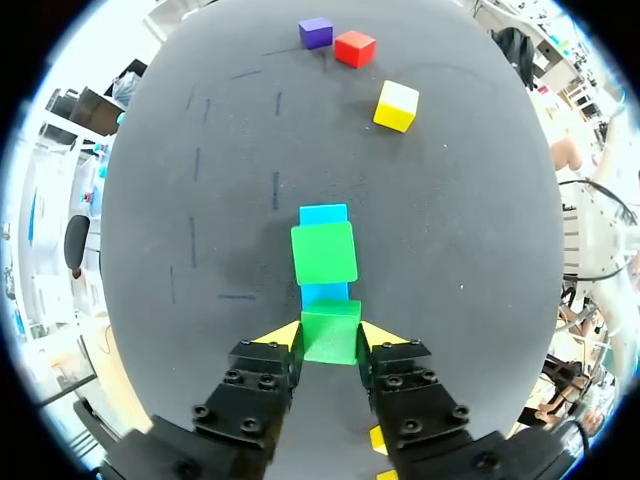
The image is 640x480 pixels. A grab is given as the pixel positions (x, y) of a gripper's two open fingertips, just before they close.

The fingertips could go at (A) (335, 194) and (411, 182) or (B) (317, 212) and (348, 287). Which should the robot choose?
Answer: B

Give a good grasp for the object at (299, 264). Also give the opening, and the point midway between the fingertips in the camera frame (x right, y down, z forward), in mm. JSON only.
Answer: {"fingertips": [[285, 254], [367, 249]], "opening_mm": 52, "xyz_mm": [-2, 5, 132]}

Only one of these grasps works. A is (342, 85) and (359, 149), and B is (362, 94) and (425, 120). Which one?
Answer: B

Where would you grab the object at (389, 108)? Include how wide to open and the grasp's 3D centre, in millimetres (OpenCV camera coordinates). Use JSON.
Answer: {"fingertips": [[365, 102], [420, 121]], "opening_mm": 52, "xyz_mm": [56, -118, 154]}

